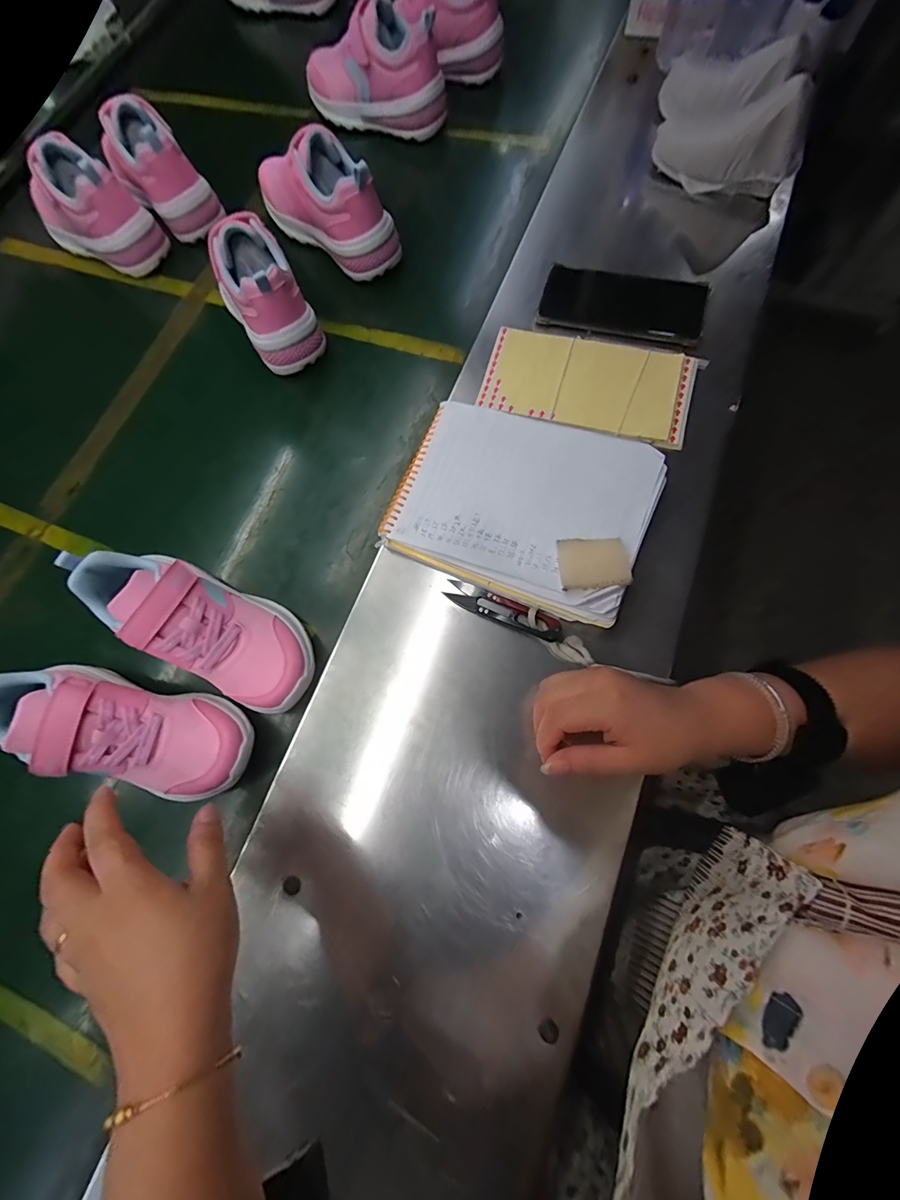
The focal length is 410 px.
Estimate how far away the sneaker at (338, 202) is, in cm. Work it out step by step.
Opposite edges: (290, 141), (396, 265)
Physical size across the view ≈ 18.8 cm
Size in pixels = √((396 − 290)² + (265 − 141)²) = 163 px
Depth = focal length × physical size / size in pixels = 410 × 18.8 / 163 = 47.3 cm
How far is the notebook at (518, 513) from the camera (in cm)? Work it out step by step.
Opposite edges: (413, 460), (642, 544)
Physical size across the view ≈ 21.4 cm
Size in pixels = √((642 − 413)² + (544 − 460)²) = 244 px
Depth = focal length × physical size / size in pixels = 410 × 21.4 / 244 = 36.0 cm
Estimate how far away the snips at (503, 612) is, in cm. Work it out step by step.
Opposite edges: (444, 591), (562, 639)
Physical size across the view ≈ 10.7 cm
Size in pixels = √((562 − 444)² + (639 − 591)²) = 127 px
Depth = focal length × physical size / size in pixels = 410 × 10.7 / 127 = 34.5 cm
